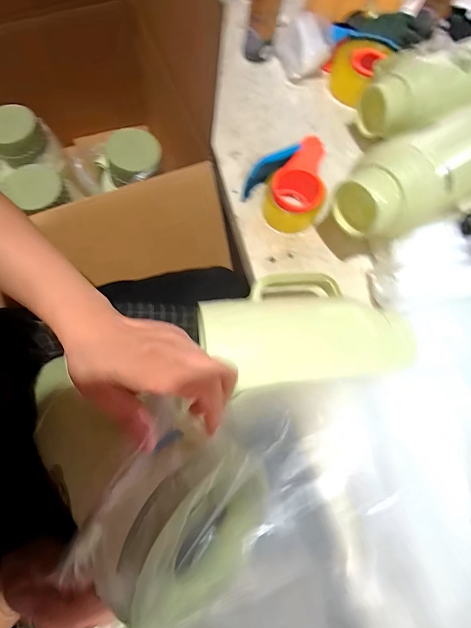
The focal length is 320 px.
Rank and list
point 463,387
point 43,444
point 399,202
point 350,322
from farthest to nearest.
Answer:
point 463,387 > point 399,202 > point 350,322 > point 43,444

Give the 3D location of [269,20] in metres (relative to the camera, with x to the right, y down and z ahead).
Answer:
(0.061, -0.557, 0.605)

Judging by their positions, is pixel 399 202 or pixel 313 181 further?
pixel 313 181

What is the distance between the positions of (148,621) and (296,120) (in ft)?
2.480

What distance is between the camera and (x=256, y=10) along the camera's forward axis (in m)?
0.596

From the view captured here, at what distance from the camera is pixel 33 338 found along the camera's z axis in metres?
0.400

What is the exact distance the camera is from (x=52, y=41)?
62.0cm

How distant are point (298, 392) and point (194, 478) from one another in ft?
0.374

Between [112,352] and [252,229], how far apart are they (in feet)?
1.307

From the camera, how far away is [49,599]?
25.3 centimetres

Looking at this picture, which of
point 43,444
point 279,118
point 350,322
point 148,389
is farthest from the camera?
point 279,118

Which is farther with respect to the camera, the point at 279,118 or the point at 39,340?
the point at 279,118

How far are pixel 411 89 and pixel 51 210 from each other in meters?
0.609

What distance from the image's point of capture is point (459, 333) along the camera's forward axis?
0.509 metres

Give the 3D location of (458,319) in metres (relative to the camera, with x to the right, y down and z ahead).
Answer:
(0.325, 0.006, 0.511)

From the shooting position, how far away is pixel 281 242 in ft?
1.781

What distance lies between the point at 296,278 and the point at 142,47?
21.29 inches

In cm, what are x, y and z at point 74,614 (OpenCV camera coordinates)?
(-12.9, 23.9, 25.5)

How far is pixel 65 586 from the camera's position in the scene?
251 millimetres

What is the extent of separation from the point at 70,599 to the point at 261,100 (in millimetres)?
786

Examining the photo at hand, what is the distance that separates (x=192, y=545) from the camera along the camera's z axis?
21.9 cm

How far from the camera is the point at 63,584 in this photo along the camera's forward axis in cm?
25.2

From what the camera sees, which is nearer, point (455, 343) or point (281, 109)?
point (455, 343)
